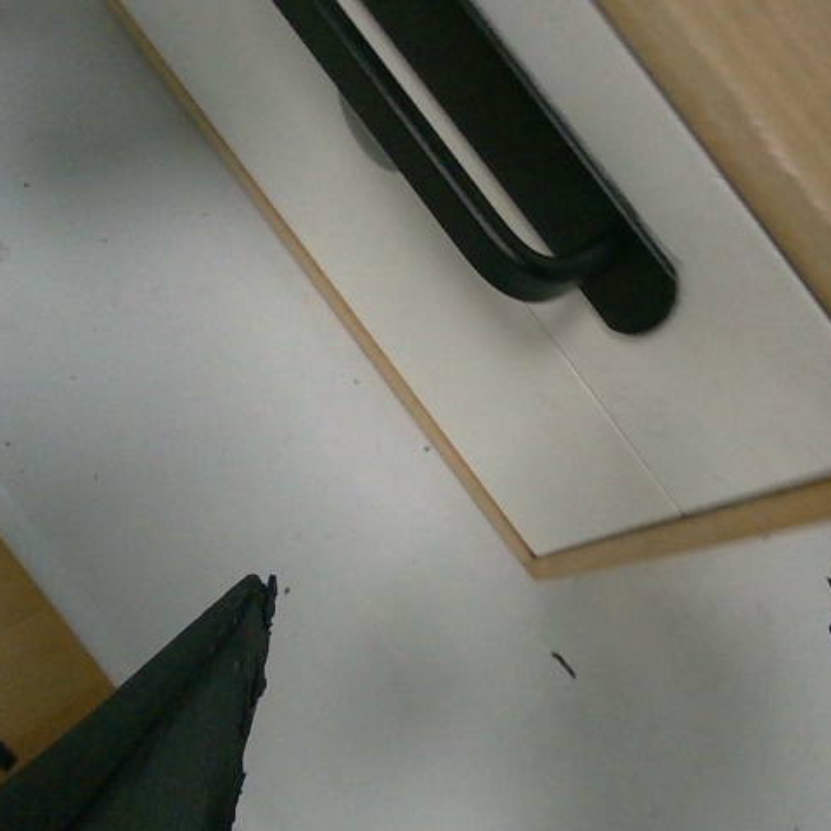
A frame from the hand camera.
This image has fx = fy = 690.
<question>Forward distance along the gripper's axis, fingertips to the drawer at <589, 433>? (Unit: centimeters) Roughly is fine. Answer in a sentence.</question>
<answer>The axial distance from the jaws to the drawer at <589, 433> is 12 cm.</answer>
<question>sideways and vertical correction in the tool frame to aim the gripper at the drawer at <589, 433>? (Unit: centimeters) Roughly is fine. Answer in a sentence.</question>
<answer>In the gripper frame, pointing the fingers straight at the drawer at <589, 433> calls for a shift of 3 cm right and 5 cm down.</answer>
